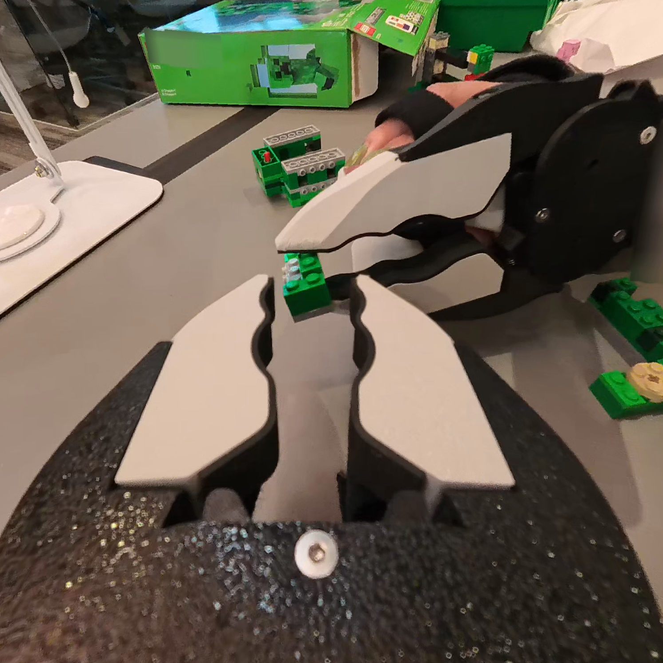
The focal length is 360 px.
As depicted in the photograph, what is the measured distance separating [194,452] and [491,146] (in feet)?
0.439

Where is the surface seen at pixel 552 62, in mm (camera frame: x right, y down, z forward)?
(92, -113, 146)

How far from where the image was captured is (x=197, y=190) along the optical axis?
1.028 feet

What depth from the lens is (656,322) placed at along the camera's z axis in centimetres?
18.2

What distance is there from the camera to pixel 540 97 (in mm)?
119

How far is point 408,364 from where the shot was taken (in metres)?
0.090

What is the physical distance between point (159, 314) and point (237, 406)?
0.575ft

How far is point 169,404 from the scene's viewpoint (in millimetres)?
76

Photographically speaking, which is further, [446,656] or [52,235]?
[52,235]

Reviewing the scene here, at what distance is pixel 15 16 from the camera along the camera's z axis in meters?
1.677

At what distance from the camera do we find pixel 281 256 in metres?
0.251

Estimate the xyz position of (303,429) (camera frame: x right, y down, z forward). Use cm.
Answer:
(-1.4, 4.5, 17.5)

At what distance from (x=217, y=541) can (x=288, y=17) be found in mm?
509

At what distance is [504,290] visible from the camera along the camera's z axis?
0.544 ft

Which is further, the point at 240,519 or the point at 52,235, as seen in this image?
the point at 52,235

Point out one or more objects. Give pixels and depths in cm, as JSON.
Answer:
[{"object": "curved green assembly", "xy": [643, 321], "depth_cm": 18.2}, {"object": "grey table", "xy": [117, 363], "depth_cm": 20.2}]

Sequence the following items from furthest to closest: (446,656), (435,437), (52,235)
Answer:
(52,235) → (435,437) → (446,656)

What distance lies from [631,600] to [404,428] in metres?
0.037
